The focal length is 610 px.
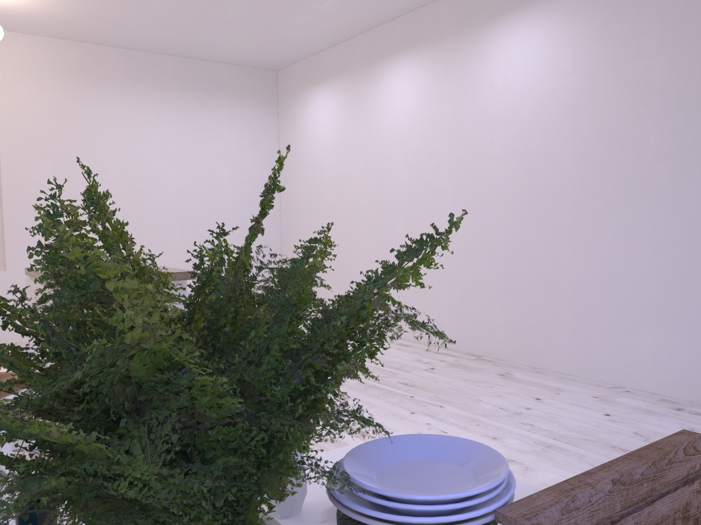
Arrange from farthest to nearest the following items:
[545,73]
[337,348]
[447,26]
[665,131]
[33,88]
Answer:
[33,88], [447,26], [545,73], [665,131], [337,348]

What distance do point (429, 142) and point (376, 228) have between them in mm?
1054

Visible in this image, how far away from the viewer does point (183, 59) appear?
6.62 meters

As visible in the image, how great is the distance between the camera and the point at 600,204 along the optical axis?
13.0 ft

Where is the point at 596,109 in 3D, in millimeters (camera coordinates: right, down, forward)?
(1597, -997, 3940)

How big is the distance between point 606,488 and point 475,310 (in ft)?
14.6

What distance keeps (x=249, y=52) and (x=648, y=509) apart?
658cm

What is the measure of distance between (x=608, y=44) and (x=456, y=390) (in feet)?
7.89

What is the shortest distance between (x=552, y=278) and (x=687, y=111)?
1.36 m

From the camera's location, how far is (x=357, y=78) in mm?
6009

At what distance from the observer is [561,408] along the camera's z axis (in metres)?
3.47

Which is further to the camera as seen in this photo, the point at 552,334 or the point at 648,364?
the point at 552,334

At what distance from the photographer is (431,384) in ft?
13.2

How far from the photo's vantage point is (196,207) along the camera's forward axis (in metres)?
6.78

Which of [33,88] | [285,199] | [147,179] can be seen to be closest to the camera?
[33,88]

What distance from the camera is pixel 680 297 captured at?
357cm

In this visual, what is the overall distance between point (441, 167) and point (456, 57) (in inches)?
35.0

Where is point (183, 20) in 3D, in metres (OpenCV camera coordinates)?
(-1.50, -2.18, 5.46)

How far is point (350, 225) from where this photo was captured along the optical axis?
6226mm

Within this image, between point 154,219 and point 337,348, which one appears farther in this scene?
point 154,219

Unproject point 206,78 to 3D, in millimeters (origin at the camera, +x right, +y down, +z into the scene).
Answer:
(-1610, -2053, 6781)

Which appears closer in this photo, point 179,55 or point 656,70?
point 656,70

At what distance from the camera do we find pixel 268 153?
727 cm
